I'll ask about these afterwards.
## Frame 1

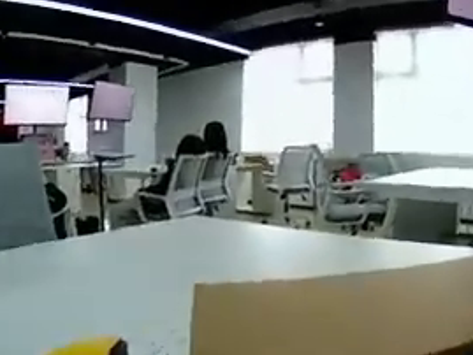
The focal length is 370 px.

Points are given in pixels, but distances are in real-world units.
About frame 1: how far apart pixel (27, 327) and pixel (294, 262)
~0.46 m

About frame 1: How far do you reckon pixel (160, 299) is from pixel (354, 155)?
4.78 m or so.

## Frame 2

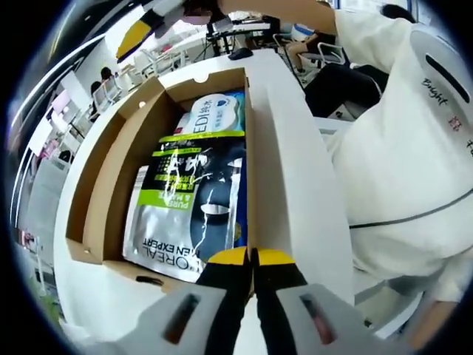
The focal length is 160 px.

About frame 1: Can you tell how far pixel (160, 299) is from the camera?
It's about 0.49 m away.

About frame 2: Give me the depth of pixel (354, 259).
Somewhere near 0.18 m.

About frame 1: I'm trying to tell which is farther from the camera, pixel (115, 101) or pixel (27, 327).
Pixel (115, 101), it's more distant.

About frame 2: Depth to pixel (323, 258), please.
I'd estimate 0.15 m.

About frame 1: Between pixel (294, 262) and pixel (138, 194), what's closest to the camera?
Pixel (294, 262) is closer to the camera.

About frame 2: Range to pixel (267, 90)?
About 0.31 m from the camera.

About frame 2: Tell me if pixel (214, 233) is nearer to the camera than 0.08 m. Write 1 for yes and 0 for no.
0

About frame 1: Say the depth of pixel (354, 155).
Around 4.92 m.

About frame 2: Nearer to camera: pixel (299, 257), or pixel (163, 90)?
That's pixel (299, 257).

